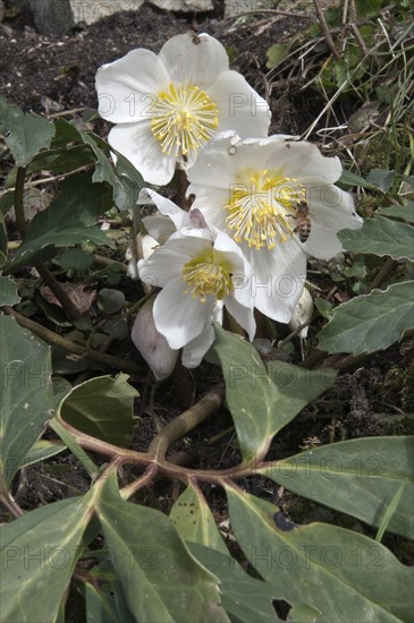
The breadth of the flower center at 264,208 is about 2.7 cm.
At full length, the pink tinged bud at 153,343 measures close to 2.7 cm.
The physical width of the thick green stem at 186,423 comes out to 0.6 cm.
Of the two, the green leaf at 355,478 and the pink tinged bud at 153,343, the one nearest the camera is the green leaf.
